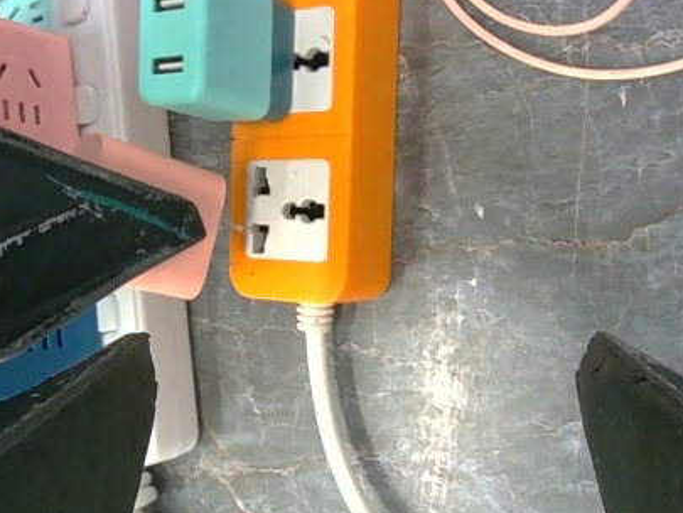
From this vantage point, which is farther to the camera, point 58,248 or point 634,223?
point 634,223

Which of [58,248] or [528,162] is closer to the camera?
[58,248]

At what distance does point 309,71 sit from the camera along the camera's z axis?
9.49 inches

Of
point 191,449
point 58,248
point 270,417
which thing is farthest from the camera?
point 191,449

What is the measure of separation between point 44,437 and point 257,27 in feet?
0.51

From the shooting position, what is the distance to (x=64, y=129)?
0.29 m

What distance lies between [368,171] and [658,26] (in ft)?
0.33

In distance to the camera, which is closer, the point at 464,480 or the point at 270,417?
the point at 464,480

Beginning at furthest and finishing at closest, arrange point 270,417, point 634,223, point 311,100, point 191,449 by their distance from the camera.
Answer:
point 191,449 > point 270,417 > point 311,100 > point 634,223

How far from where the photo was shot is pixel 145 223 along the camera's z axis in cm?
20.8

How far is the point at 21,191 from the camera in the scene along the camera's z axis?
187 millimetres

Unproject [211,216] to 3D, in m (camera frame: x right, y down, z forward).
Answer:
(-0.040, -0.012, 0.229)

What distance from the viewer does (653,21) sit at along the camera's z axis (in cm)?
21.6

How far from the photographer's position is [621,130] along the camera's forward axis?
221 mm

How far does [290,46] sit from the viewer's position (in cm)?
24.1

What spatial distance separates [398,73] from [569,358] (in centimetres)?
11.4

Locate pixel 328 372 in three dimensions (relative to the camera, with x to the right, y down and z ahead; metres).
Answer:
(-0.005, 0.042, 0.268)

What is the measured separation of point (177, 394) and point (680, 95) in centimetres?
21.4

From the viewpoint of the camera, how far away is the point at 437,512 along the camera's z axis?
10.03 inches

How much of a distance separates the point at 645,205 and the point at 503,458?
0.311ft

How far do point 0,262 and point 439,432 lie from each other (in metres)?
0.15

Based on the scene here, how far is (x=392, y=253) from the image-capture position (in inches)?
10.15

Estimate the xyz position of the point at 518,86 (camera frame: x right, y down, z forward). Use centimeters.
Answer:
(5.8, -5.6, 23.7)
